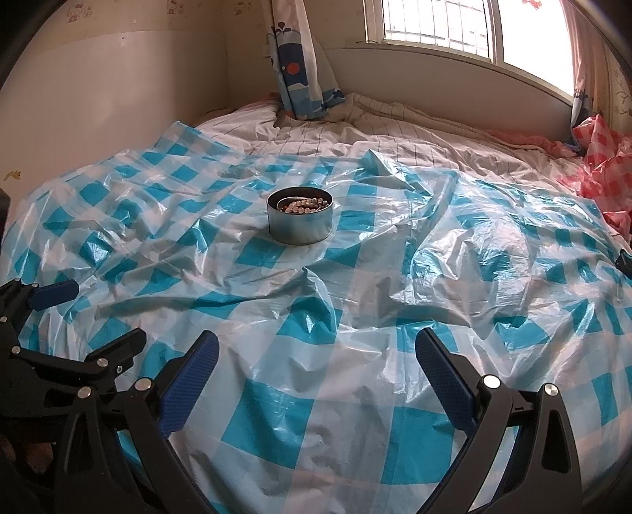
I want to know how far the beads @ 301,206 is from the camera.
Answer: 35.4 cm
What is the Euclidean distance between the blue patterned curtain @ 296,71 and pixel 394,290?
Answer: 98.8 cm
Tell me how far into the scene the blue patterned curtain @ 296,71 sits, measured from the camera.
Answer: 76.7 cm
From the camera, how far is pixel 420,318?
Answer: 22.8 cm
Is pixel 188,284 set back farther from the camera than pixel 285,203? Yes or no?
Answer: no
From the camera, how far is pixel 394,290?
Answer: 24.9 cm
Distance of pixel 353,403 from the lens?
Answer: 14.9 cm
Pixel 240,406 nearer to the lens than pixel 192,206? Yes or no?
Answer: yes
